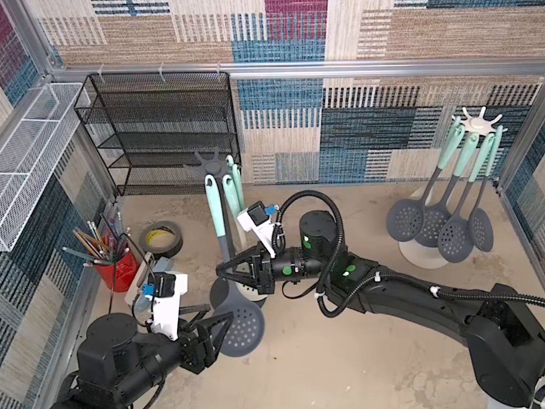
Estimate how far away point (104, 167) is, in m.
1.007
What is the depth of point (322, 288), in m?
0.654
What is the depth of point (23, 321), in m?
0.861
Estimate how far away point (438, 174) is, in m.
0.842
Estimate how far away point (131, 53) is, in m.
0.933
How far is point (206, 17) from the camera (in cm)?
87.2
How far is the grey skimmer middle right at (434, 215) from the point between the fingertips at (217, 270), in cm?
53.2
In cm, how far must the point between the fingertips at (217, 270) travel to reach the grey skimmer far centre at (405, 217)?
48.4
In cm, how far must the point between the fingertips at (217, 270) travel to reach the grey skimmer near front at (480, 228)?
62.3
